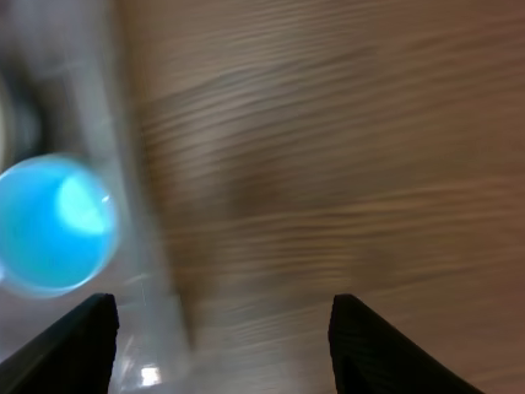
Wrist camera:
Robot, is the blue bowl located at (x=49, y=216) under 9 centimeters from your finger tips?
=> no
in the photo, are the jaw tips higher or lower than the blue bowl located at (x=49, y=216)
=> lower
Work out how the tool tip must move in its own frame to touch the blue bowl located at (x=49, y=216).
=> 11.2 centimeters left, 6.6 centimeters down, 15.6 centimeters forward
